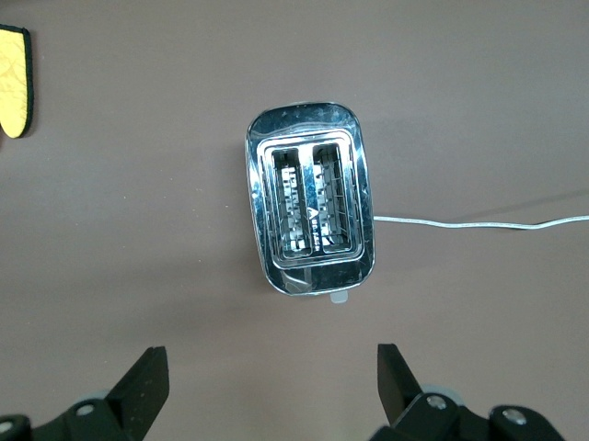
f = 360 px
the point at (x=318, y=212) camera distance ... 46 cm
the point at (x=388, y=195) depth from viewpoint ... 63 cm
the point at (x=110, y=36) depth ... 61 cm
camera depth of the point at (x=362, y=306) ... 65 cm
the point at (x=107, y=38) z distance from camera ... 61 cm
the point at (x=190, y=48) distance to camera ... 61 cm
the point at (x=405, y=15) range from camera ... 61 cm
